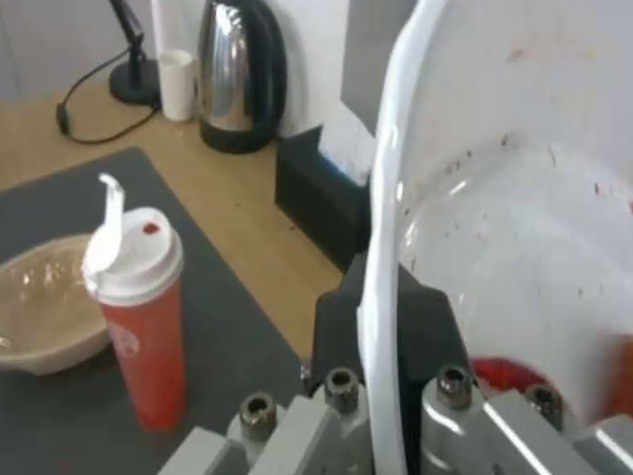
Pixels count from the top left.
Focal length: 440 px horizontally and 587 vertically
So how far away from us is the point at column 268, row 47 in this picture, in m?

That's 0.784 metres.

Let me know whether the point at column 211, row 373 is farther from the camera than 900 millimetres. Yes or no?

no

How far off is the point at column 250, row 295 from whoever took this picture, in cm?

Roughly 66.2 centimetres from the viewpoint.

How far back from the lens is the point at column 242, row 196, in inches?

Roughly 32.1 inches.

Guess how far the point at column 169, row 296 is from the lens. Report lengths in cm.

Maybe 42.7 centimetres.

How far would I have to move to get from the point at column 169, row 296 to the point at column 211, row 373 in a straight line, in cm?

They're about 16.9 centimetres apart.

